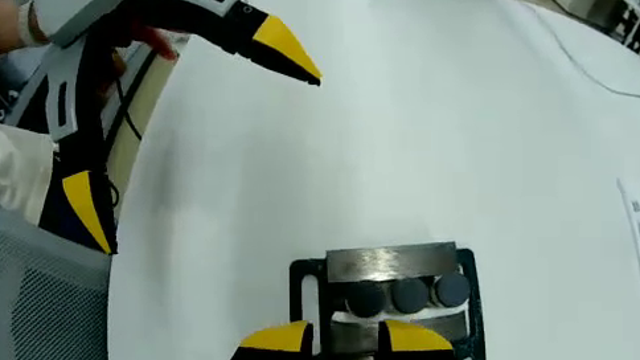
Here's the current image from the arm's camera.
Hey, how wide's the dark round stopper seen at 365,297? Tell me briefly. It's about 18 millimetres across.
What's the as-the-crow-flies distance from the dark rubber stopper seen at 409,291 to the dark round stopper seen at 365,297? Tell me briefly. ~22 millimetres
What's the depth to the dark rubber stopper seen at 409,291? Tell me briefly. 129 millimetres.
